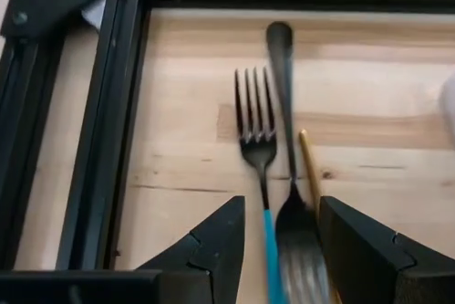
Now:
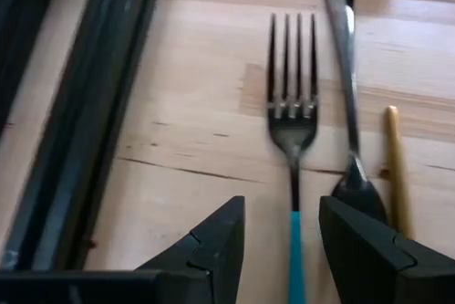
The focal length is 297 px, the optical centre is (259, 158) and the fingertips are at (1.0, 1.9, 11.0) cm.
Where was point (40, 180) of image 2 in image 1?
[77, 209]
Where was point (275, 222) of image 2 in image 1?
[253, 223]
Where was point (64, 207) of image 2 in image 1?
[97, 227]
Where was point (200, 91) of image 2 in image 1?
[186, 128]
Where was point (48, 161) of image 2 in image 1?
[80, 194]
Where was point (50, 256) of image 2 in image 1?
[93, 265]
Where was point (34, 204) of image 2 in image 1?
[75, 227]
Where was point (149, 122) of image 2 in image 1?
[150, 156]
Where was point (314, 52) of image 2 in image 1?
[268, 93]
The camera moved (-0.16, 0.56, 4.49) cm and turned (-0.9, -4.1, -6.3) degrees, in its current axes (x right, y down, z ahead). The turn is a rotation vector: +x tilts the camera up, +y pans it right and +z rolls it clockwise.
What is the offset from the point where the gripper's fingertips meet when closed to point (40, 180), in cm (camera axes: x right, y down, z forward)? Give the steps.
Match in image 1: (77, 209)
Lens distortion: small
Without the rotation = (77, 209) rotated by (0.9, 4.1, 6.3) degrees = (101, 184)
Parallax in x = 101 - 40 = 61 px
Pixels from centre = 101 - 259 = -158 px
Depth = (focal length · move right - pixels from centre · move ahead) / parallax = (297 · (-0.16) - (-158) · 4.49) / 61 = (-47.52 - (-709.42)) / 61 = 661.9 / 61 = 10.9 cm
Right of the camera = (x - centre x) · depth / focal length = (40 - 259) · 10.9 / 297 = -8.0 cm
Down from the camera = (y - centre y) · depth / focal length = (180 - 158) · 10.9 / 297 = 0.8 cm
From the fingertips = (right, down, depth) - fingertips = (-8.0, 0.8, 10.9) - (1.0, 1.9, 11.0) = (-9.0, -1.1, -0.1) cm
Would the fingertips close on that exact spot? no
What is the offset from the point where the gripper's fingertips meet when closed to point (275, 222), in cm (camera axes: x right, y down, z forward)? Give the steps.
Match in image 1: (253, 223)
Lens distortion: small
Without the rotation = (253, 223) rotated by (0.9, 4.1, 6.3) degrees = (267, 218)
Parallax in x = 267 - 275 = -8 px, too small to triangulate
Depth ≈ 11.8 cm
Right of the camera = (x - centre x) · depth / focal length = (275 - 259) · 11.8 / 297 = 0.6 cm
Down from the camera = (y - centre y) · depth / focal length = (222 - 158) · 11.8 / 297 = 2.5 cm
From the fingertips = (right, down, depth) - fingertips = (0.6, 2.5, 11.8) - (1.0, 1.9, 11.0) = (-0.4, 0.6, 0.8) cm
Would the fingertips close on that exact spot? maybe
